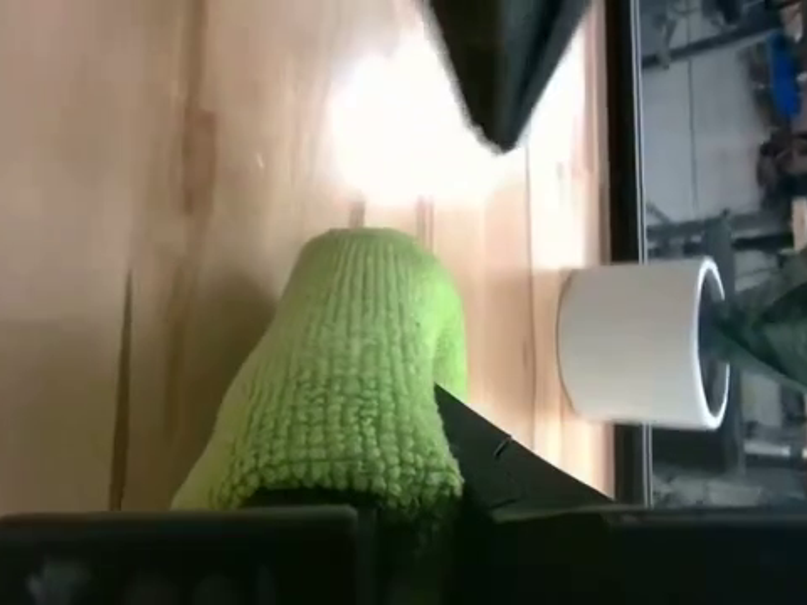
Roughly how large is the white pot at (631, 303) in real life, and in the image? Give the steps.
Real size ≈ 9.2 cm
Edge pixels: (643, 264), (643, 422)
Size in pixels = 422 - 264 = 158 px
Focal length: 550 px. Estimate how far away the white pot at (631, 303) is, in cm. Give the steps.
Distance from the camera = focal length × real size / size in pixels = 550 × 9.2 / 158 = 32.0 cm
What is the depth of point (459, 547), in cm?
6.5
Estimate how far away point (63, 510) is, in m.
0.12
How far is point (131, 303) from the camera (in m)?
0.14
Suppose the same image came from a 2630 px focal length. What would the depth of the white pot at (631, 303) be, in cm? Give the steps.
Distance from the camera = focal length × real size / size in pixels = 2630 × 9.2 / 158 = 153.1 cm
